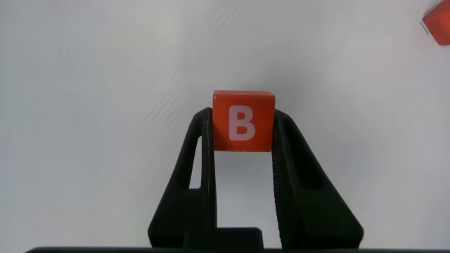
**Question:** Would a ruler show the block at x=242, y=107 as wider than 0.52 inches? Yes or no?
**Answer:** yes

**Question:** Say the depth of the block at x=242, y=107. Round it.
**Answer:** Approximately 4 inches.

